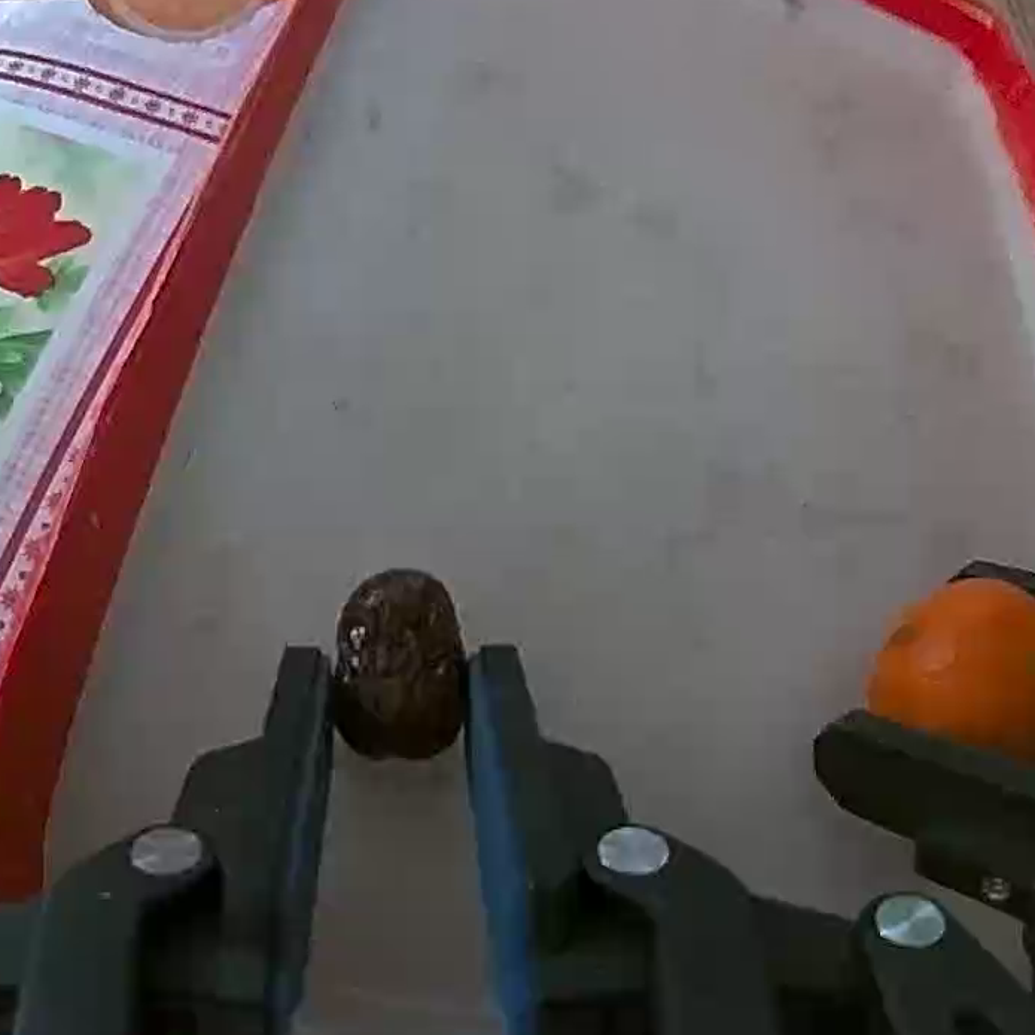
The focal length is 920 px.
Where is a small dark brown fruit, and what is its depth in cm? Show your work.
Position in the image: (402, 645)
Edges: (401, 569), (401, 757)
Size in the image = 757 - 569 = 188 px
Physical size ≈ 2.6 cm
Depth = focal length · physical size / size in the image = 920 · 2.6 / 188 = 12.7 cm
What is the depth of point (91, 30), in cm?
20.1
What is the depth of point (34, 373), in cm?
16.0
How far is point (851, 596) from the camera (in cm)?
15.7
